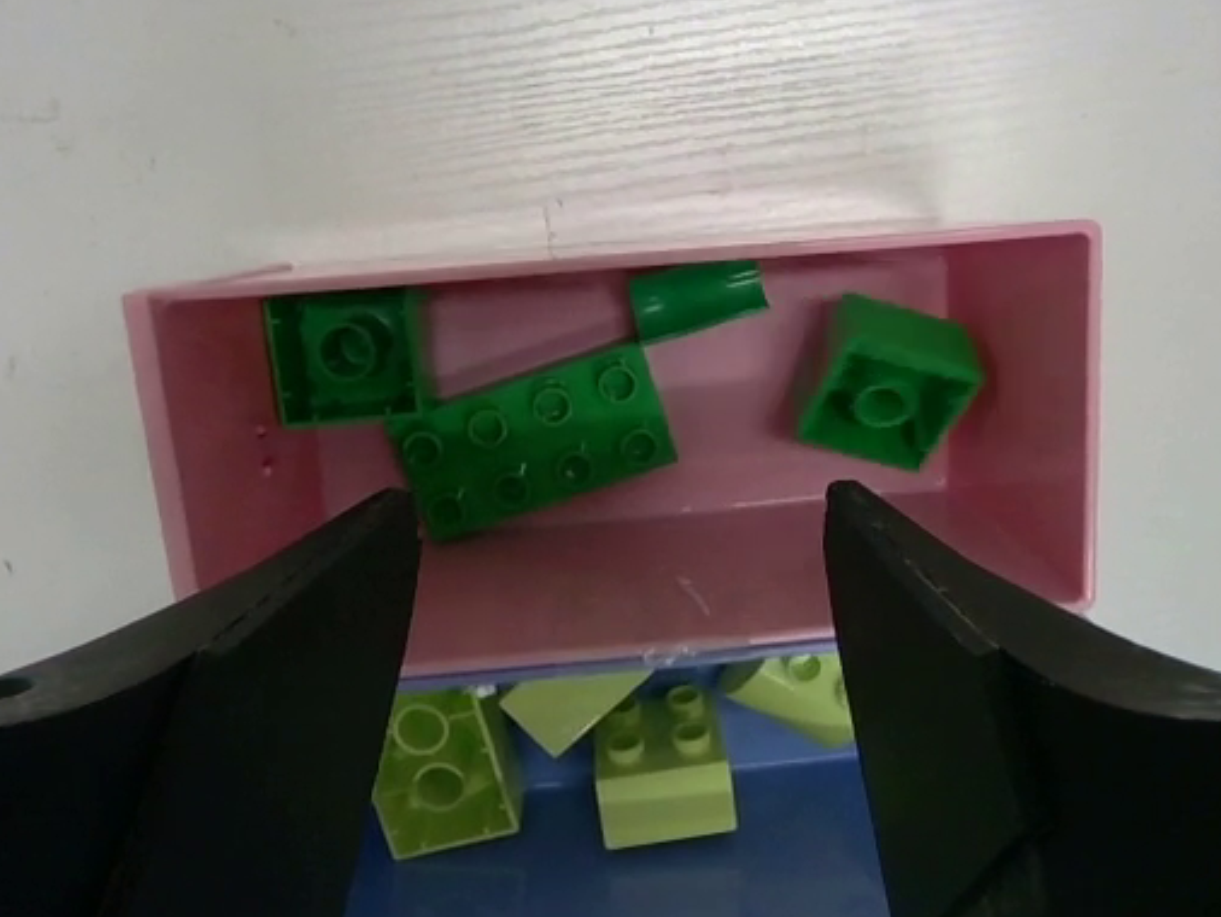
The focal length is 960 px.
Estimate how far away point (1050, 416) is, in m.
0.19
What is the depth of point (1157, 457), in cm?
25.4
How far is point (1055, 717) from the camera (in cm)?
6.4
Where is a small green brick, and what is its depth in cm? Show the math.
Pixel: (662, 763)
Endpoints: (651, 700), (672, 841)
Apparent span = √((672 - 651)² + (841 - 700)²) = 143 px
True span ≈ 3.3 cm
Distance = focal length × true span / apparent span = 960 × 3.3 / 143 = 22.2 cm
